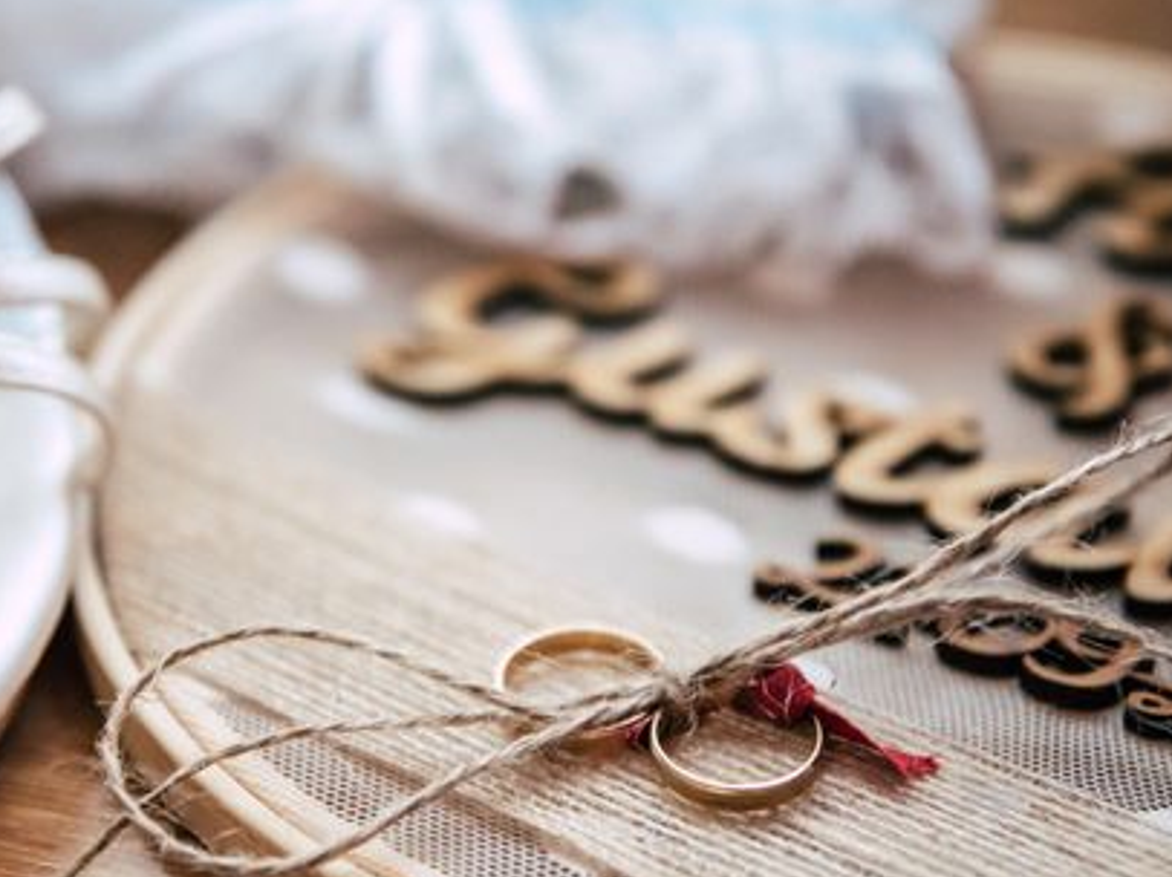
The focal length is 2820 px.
**Question:** Estimate the camera's range to the pair of gold rings. A rough figure will do.
**Answer:** 339 millimetres.

**Question:** What is the maximum extent of the gold wedding ring at (x=726, y=786)? A rough figure will do.
**Answer:** 18 millimetres.

